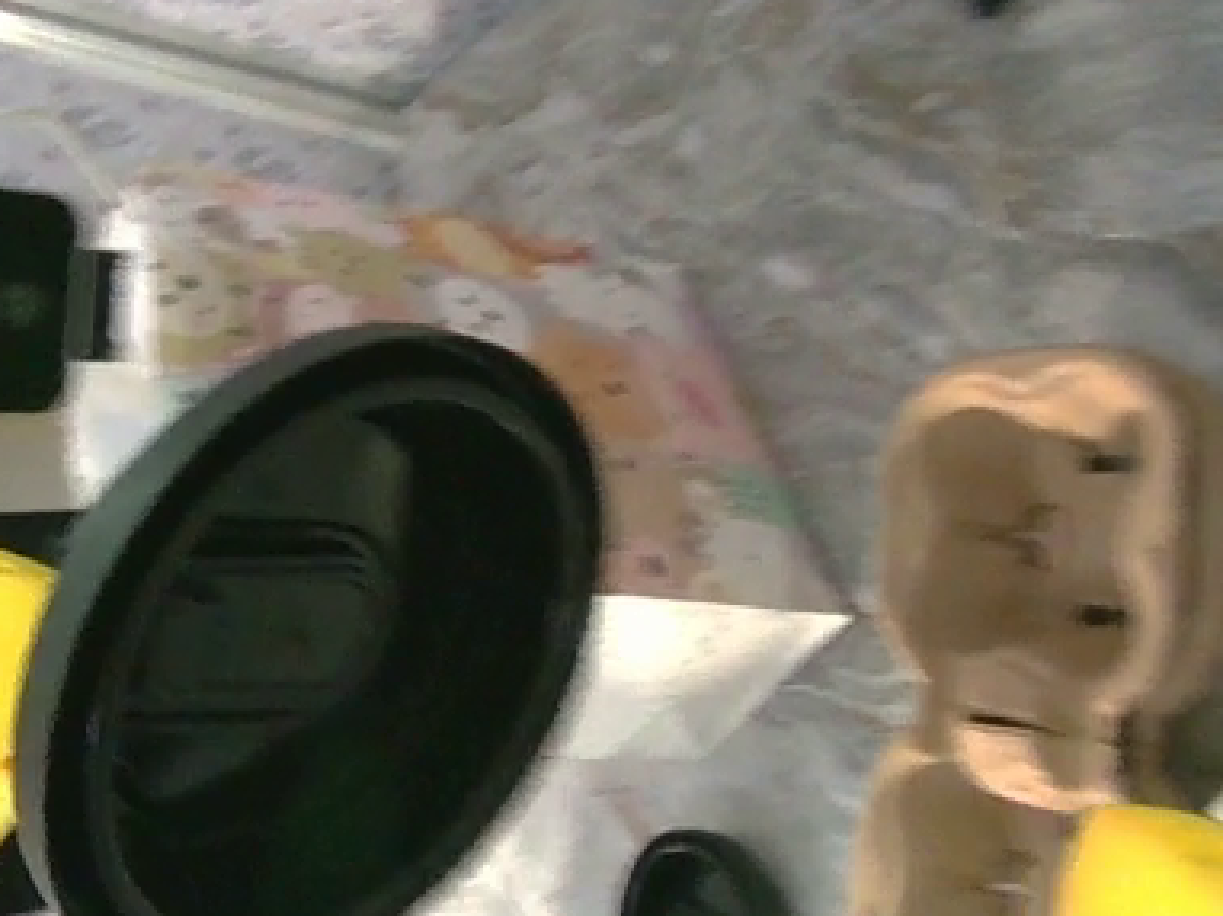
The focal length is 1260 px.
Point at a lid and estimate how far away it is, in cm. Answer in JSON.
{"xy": [305, 654], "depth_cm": 17.0}
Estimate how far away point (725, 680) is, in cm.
49.6
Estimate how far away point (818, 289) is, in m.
0.529
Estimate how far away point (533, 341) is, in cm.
50.0
